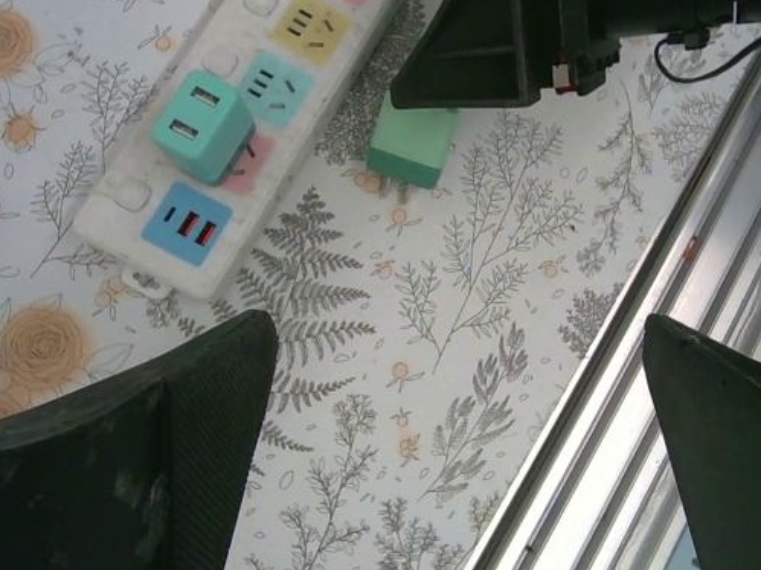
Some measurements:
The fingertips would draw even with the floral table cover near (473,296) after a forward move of 12.4 cm.
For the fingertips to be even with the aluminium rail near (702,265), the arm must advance 15.7 cm.
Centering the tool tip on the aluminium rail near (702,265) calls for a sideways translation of 15.6 cm to the right.
